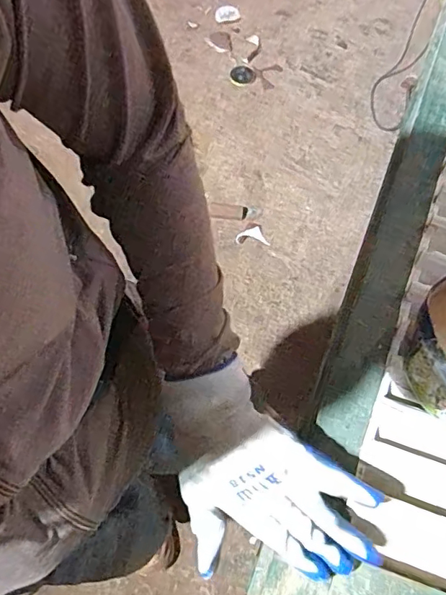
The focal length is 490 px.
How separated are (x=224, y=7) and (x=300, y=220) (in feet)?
3.002

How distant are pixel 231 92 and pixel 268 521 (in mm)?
1592

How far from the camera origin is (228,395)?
14.39 inches

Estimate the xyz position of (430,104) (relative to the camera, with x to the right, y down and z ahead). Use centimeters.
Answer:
(24.9, -22.9, 58.7)

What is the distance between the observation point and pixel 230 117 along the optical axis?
166.4cm

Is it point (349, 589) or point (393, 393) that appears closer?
point (349, 589)

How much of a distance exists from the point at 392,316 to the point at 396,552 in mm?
221

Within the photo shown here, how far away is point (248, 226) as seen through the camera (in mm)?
1519

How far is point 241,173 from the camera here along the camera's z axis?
158.0 cm

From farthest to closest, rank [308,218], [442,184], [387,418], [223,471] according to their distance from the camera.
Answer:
[308,218] → [442,184] → [387,418] → [223,471]

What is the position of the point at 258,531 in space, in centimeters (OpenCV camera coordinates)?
(2.8, 18.7, 37.4)

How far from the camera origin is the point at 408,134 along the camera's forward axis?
57.7 cm

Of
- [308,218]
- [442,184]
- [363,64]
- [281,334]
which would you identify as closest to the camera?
[442,184]

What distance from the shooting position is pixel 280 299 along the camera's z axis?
4.682ft

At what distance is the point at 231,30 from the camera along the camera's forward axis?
1862 millimetres

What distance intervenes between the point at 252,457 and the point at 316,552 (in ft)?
0.308

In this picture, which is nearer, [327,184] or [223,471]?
[223,471]

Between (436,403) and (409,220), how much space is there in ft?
0.695

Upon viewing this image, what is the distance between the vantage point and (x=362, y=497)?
0.371 meters

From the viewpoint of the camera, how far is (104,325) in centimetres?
35.3

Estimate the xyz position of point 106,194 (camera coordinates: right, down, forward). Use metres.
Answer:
(-0.081, -0.072, 0.370)

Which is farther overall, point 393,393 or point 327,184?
point 327,184

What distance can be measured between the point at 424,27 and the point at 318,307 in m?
1.210
